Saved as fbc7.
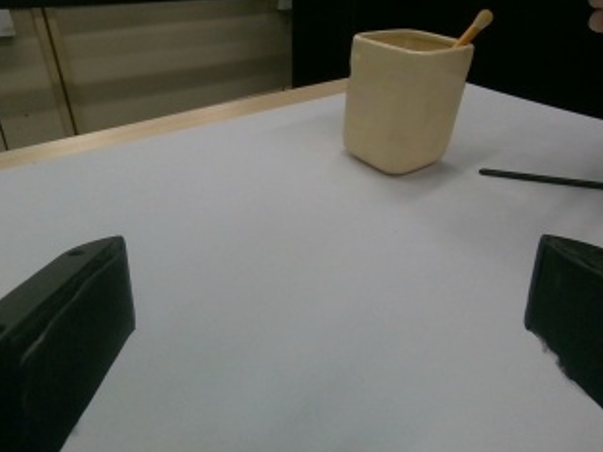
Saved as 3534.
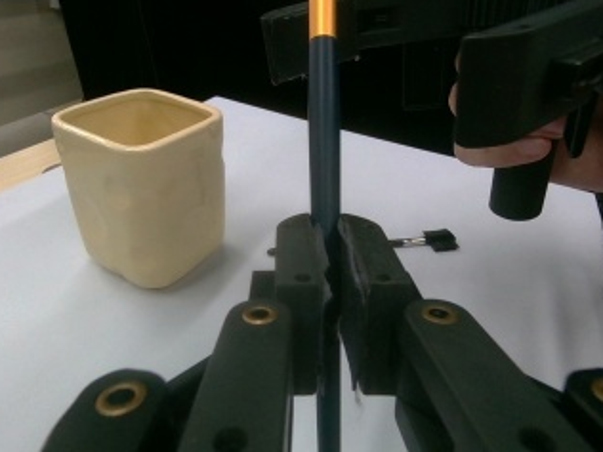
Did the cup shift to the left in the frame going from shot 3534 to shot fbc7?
no
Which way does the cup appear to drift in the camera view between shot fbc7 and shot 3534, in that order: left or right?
left
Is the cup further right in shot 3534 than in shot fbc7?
no
